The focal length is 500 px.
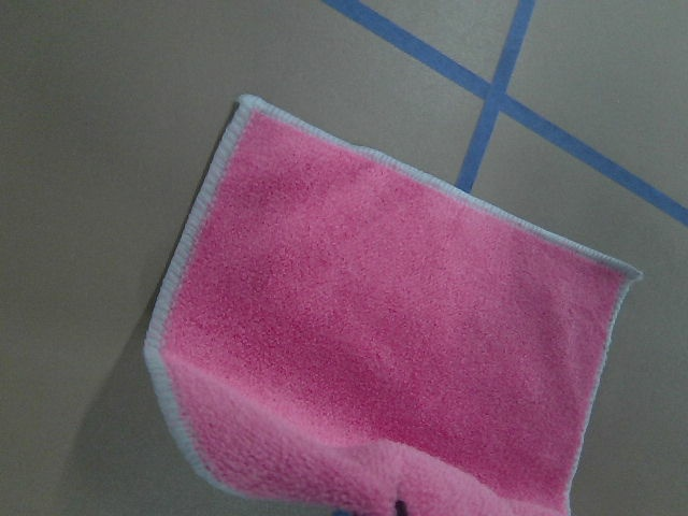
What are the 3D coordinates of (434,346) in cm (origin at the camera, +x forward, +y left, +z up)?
(25.0, -4.6, -4.3)

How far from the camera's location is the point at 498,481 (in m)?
0.262

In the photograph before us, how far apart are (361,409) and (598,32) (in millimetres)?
250

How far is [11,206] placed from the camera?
0.628ft

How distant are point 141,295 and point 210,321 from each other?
3.0 centimetres

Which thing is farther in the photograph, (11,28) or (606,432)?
(606,432)

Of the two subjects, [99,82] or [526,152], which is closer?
[99,82]

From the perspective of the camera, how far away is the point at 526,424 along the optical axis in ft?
0.880

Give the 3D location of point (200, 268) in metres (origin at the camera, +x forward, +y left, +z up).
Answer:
(0.213, 0.061, -0.003)

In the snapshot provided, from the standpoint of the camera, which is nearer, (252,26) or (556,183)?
(252,26)

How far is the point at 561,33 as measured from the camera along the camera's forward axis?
278 mm

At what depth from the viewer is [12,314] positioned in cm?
19.2

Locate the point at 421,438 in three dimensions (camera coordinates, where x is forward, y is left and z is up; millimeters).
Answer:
(247, -39, -88)

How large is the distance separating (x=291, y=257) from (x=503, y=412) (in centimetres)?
14.0

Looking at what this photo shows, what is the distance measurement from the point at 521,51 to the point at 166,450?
0.869ft

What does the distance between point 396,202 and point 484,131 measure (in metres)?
0.064

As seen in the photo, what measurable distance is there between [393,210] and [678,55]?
0.723 feet

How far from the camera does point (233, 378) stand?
0.216 m

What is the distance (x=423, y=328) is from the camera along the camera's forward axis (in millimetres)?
248

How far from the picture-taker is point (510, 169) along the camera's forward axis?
0.875 feet

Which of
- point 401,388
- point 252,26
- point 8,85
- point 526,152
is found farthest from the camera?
point 526,152

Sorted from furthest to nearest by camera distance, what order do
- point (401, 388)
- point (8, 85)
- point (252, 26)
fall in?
point (401, 388) > point (252, 26) > point (8, 85)

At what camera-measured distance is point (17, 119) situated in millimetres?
192
